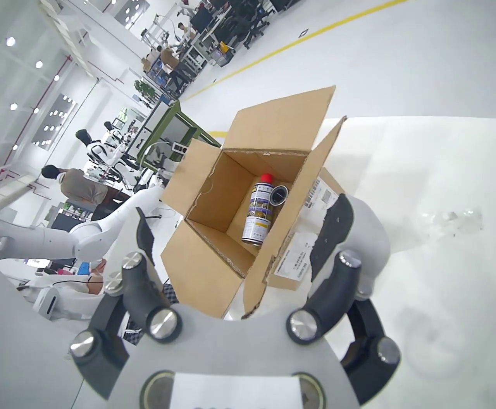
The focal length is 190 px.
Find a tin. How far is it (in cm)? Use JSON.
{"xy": [280, 194], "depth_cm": 46.2}
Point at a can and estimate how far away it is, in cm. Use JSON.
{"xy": [259, 217], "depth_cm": 46.5}
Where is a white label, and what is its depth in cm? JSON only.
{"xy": [298, 256], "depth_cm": 34.3}
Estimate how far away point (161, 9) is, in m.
4.995
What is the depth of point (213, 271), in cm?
34.3
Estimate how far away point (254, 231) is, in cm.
45.4
